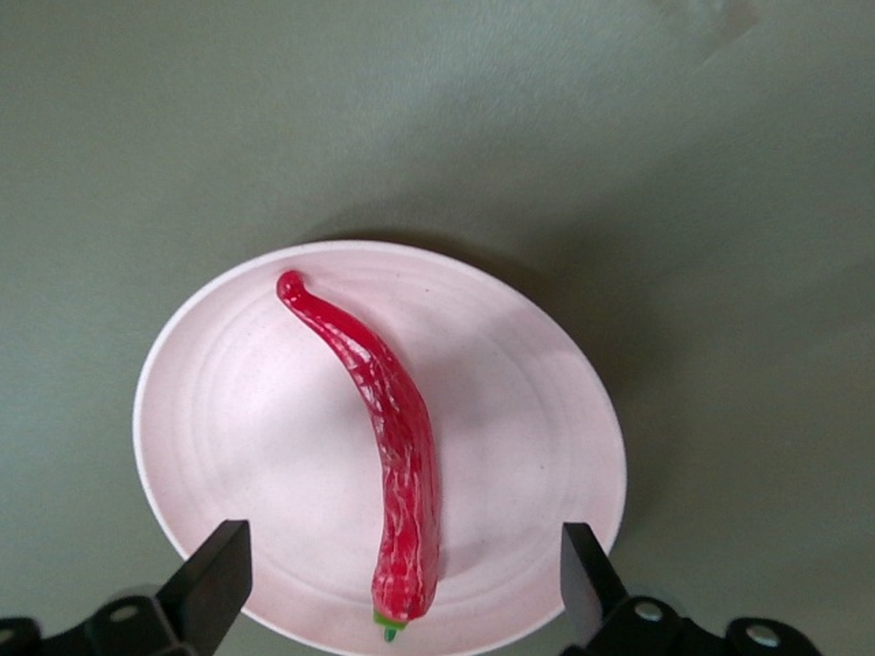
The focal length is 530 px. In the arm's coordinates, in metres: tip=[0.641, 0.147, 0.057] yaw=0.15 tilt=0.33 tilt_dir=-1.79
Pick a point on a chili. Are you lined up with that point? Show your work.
Chili: at (408, 455)
Spot straight below the gripper: (431, 440)
Error right in the picture: about -0.009 m
Error up in the picture: about -0.004 m
Picture right, in the arm's axes = (cos(yaw), sin(yaw)) = (cos(0.15), sin(0.15)) = (0.989, 0.149)
Picture up, in the arm's axes = (-sin(yaw), cos(yaw)) = (-0.149, 0.989)
Move = error right * picture right + error up * picture up = -0.009 * (0.989, 0.149) + (-0.004) * (-0.149, 0.989) = (-0.008, -0.005) m
Goal = tip + move = (0.641, 0.147) + (-0.008, -0.005) = (0.633, 0.142) m
Length of the move = sqrt((-0.008)^2 + (-0.005)^2) = 0.009 m
Lined up (within 0.02 m)? 0.009 < 0.02, so yes
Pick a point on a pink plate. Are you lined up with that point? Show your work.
Pink plate: at (245, 410)
Spot straight below the gripper: (431, 440)
Error right in the picture: about -0.081 m
Error up in the picture: about 0.004 m
Picture right, in the arm's axes = (cos(yaw), sin(yaw)) = (cos(0.15), sin(0.15)) = (0.989, 0.149)
Picture up, in the arm's axes = (-sin(yaw), cos(yaw)) = (-0.149, 0.989)
Move = error right * picture right + error up * picture up = -0.081 * (0.989, 0.149) + 0.004 * (-0.149, 0.989) = (-0.081, -0.008) m
Goal = tip + move = (0.641, 0.147) + (-0.081, -0.008) = (0.560, 0.139) m
Length of the move = sqrt((-0.081)^2 + (-0.008)^2) = 0.081 m
Lined up (within 0.02 m)? 0.081 >= 0.02, so no
